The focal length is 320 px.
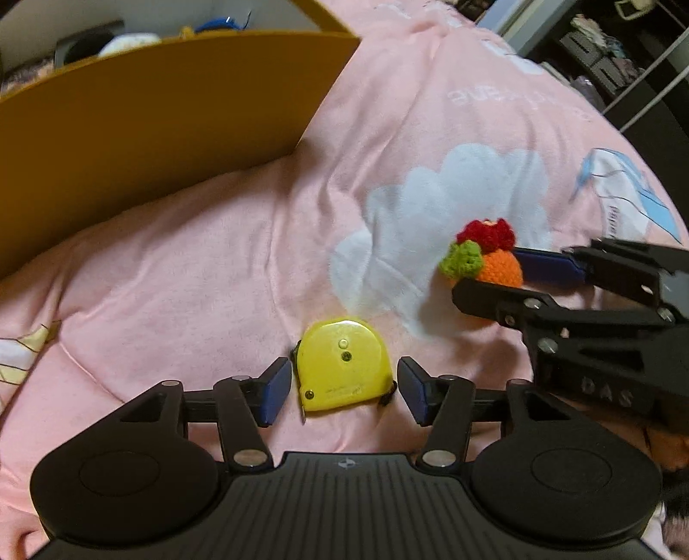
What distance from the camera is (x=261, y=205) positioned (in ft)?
0.658

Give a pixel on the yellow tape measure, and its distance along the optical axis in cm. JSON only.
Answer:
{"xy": [344, 370], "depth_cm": 15.4}

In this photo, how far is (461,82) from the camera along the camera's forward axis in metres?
0.207

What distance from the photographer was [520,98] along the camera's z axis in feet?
0.662

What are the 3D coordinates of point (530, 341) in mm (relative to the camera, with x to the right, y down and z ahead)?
(68, 20, 103)

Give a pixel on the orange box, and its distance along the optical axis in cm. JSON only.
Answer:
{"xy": [150, 129], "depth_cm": 12.6}

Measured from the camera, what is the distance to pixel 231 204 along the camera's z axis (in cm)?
19.1

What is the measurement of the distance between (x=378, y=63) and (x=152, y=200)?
0.207 m

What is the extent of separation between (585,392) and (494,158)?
16.1 centimetres

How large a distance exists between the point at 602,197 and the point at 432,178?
126 millimetres

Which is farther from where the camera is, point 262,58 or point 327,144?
point 327,144

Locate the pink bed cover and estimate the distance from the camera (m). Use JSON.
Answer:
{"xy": [193, 258], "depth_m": 0.165}

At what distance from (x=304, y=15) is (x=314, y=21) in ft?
0.044

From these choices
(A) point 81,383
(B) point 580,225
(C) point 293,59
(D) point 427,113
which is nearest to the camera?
(A) point 81,383

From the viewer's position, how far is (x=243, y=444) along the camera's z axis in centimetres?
6.6

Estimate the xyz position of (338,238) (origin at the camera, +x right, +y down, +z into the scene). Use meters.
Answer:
(-0.004, -0.030, 0.192)

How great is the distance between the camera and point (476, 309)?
0.148 meters

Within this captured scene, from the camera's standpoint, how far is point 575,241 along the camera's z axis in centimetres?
17.0

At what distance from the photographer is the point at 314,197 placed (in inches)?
8.04

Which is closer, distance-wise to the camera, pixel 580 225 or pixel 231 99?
pixel 231 99
